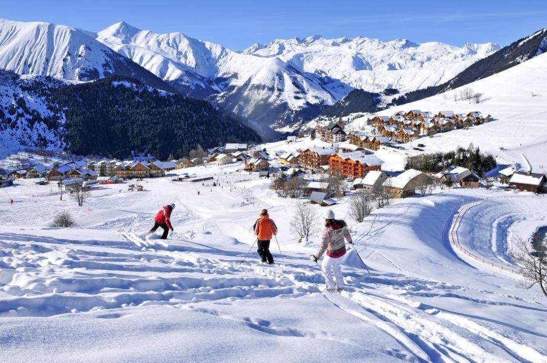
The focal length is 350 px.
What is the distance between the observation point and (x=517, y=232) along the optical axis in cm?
3894

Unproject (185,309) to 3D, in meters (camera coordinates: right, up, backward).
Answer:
(-1.46, -2.12, -5.78)

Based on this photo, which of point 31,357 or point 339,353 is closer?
point 31,357

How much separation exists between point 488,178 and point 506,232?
2824 cm

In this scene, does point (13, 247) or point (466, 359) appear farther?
point (13, 247)

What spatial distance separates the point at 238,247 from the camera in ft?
52.0

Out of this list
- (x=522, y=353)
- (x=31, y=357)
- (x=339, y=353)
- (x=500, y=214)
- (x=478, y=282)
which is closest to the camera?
(x=31, y=357)

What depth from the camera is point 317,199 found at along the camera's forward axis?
51.2 m

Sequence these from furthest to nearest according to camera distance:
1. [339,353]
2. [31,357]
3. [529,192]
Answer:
[529,192] > [339,353] > [31,357]

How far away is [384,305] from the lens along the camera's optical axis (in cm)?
727

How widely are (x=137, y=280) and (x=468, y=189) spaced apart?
58406 millimetres

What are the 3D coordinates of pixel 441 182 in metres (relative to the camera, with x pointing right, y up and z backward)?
(30.03, -0.16, -62.50)

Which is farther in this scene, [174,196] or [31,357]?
[174,196]

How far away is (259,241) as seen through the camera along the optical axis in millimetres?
11516

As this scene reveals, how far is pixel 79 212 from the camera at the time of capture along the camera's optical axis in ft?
149

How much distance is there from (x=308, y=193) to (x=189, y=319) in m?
55.2

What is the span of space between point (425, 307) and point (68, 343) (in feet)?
22.3

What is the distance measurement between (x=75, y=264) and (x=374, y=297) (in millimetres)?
7270

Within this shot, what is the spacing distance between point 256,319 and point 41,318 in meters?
2.98

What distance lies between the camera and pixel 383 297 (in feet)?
27.0

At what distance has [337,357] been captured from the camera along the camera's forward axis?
434 cm

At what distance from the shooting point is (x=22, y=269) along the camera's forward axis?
299 inches

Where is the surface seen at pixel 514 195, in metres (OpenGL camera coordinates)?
(35.10, -2.07, -50.88)
